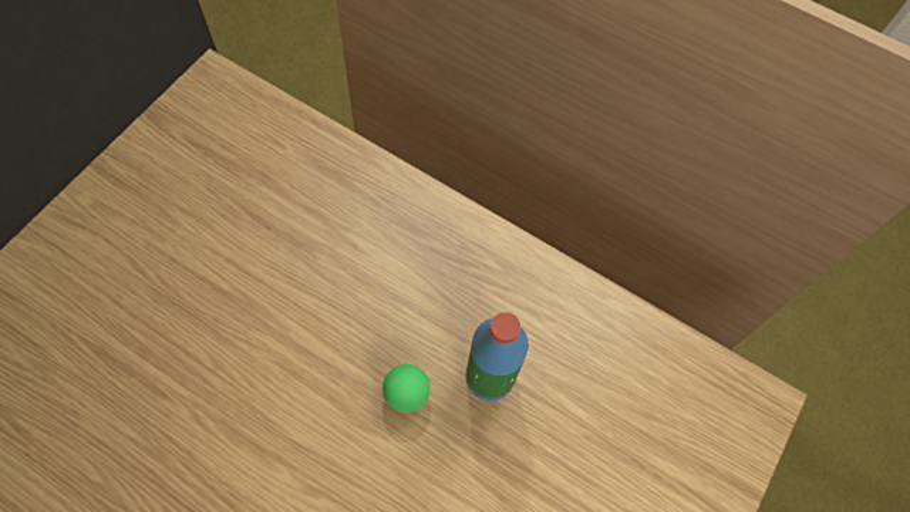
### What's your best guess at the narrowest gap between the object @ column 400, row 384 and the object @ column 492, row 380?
1.8 inches.

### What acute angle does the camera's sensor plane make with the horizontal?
25°.

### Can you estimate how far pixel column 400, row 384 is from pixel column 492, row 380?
4.2 inches.

